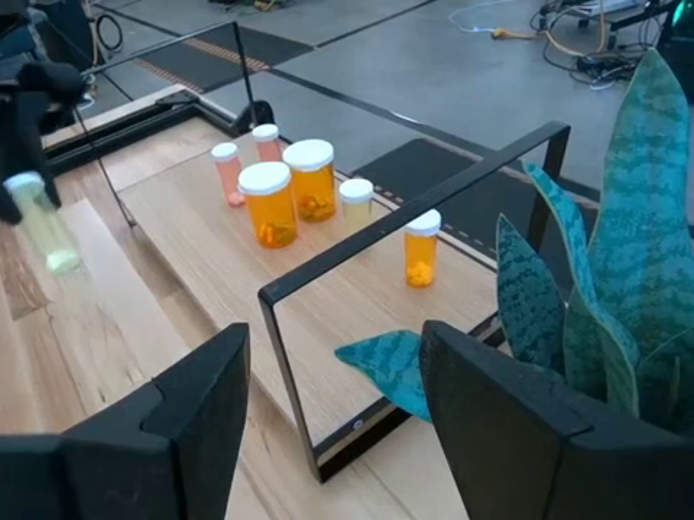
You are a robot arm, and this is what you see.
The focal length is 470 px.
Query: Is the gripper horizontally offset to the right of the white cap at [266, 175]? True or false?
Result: True
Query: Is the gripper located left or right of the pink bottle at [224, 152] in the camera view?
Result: right
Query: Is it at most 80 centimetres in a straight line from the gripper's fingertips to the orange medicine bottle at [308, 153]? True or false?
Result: True
